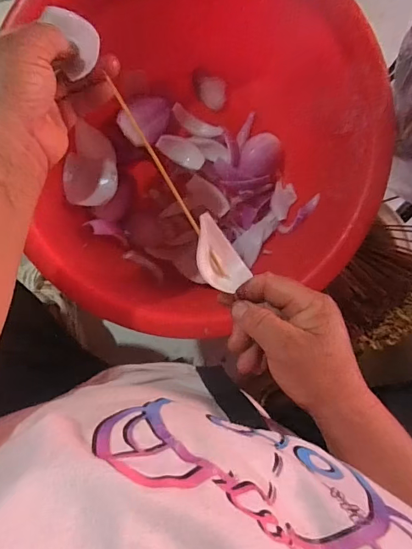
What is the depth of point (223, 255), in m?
0.292
